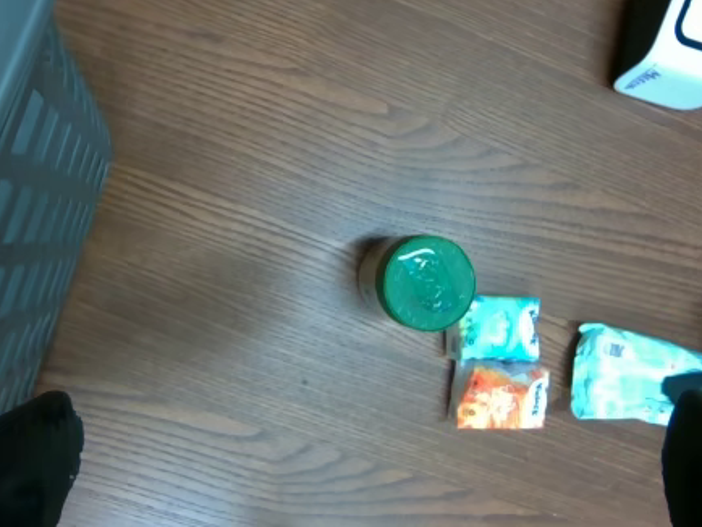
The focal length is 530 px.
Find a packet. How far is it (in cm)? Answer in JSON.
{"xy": [499, 395], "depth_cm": 41.0}
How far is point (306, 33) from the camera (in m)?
0.43
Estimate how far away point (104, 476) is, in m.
0.40
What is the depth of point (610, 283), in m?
0.47
